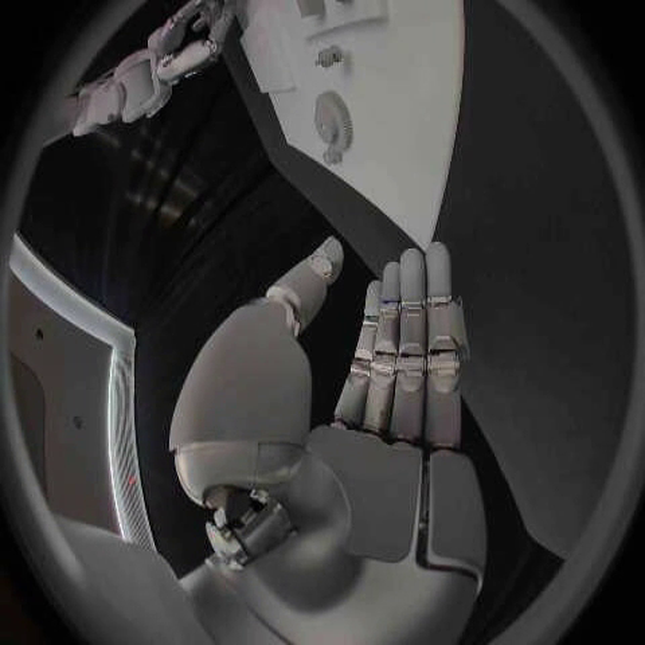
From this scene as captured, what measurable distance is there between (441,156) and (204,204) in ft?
5.16

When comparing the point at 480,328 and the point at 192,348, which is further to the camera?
the point at 192,348

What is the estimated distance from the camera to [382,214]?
8.15 inches

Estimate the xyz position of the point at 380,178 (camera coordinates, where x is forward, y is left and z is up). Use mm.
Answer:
(160, -56, 118)

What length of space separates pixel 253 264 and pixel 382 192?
1.07 m

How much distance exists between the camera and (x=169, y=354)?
3.290ft

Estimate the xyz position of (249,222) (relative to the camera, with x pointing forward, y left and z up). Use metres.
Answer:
(1.195, 0.550, 0.588)

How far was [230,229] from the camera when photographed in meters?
1.20

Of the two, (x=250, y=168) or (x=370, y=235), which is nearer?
(x=370, y=235)

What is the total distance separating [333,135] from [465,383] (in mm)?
299

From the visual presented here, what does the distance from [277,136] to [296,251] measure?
2.440 ft

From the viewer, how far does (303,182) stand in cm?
38.9

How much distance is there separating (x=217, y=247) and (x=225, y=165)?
0.51 m

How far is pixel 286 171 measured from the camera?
1.438ft

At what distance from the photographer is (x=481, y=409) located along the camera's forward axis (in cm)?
19.3

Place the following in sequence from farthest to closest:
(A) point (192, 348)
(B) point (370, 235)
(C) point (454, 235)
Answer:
(A) point (192, 348), (B) point (370, 235), (C) point (454, 235)

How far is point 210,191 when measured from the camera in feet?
3.59

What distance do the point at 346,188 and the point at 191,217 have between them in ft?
4.75

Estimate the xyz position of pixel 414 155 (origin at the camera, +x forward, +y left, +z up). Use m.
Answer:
(0.109, -0.068, 0.103)

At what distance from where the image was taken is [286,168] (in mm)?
429

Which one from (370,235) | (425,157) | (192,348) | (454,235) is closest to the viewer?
(425,157)

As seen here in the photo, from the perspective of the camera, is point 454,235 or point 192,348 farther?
point 192,348

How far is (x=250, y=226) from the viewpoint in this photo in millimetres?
1183
